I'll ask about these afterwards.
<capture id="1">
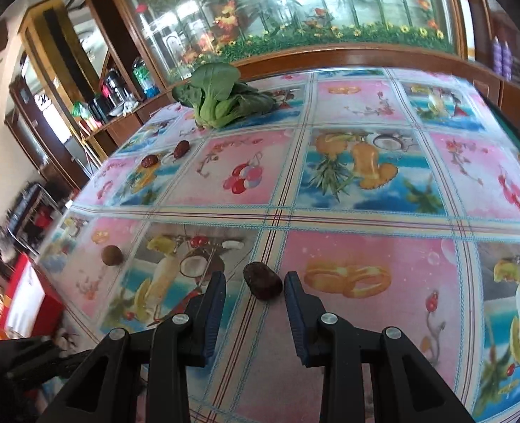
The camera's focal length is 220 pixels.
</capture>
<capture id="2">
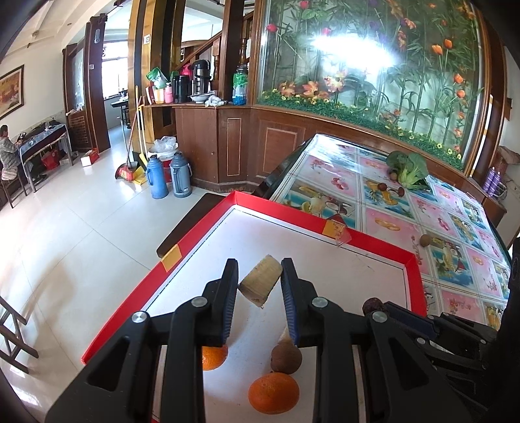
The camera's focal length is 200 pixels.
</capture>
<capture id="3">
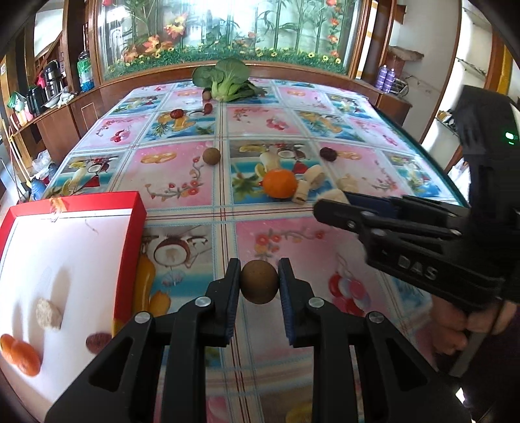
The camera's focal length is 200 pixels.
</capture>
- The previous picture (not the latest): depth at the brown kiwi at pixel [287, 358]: 11.1 centimeters
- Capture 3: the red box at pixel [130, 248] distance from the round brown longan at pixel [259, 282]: 10.1 centimeters
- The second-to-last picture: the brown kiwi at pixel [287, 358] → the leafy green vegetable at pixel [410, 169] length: 52.0 centimeters
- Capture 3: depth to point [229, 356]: 11.0 centimeters
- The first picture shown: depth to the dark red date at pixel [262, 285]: 11.9 centimeters
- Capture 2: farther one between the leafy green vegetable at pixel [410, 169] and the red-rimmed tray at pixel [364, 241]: the leafy green vegetable
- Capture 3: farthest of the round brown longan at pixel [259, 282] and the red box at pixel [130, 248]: the red box
